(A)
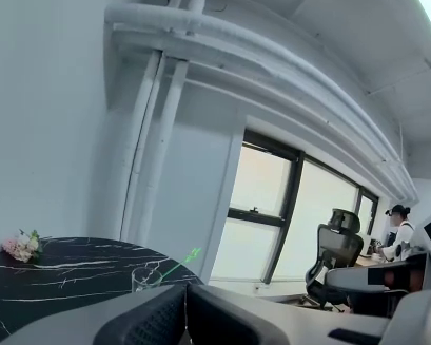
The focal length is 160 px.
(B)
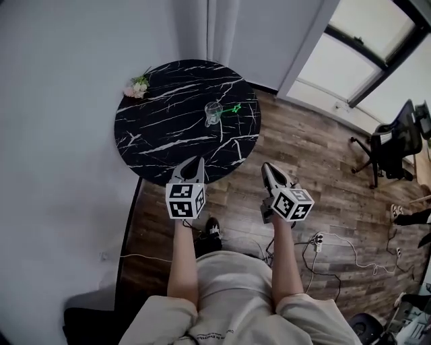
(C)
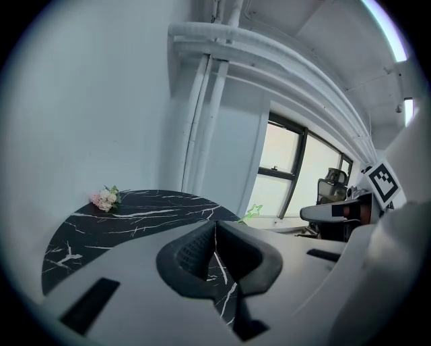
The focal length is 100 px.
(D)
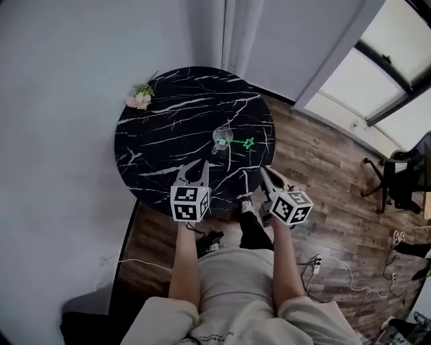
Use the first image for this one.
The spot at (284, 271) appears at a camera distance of 199 centimeters.
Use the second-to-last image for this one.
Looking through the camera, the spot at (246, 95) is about 105 centimeters away.
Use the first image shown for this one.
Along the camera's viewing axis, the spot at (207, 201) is 137 centimeters out.
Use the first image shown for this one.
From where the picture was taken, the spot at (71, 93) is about 62 centimeters away.
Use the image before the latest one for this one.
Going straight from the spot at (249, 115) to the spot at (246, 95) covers 26 centimeters.
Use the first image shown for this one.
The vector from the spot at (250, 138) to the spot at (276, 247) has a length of 138 centimeters.
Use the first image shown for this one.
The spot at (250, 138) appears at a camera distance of 184 centimeters.
